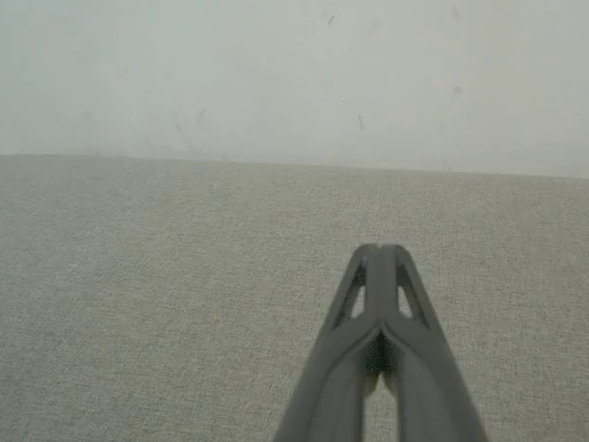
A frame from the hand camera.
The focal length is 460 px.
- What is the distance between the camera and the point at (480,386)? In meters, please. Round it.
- 0.24 meters.
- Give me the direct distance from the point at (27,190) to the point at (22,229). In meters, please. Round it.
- 0.09 meters.
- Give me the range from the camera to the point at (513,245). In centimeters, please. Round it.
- 33 centimeters.
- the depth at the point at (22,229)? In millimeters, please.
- 433 millimeters.
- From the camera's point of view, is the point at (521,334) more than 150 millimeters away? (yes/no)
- Yes.
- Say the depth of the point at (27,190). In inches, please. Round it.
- 20 inches.
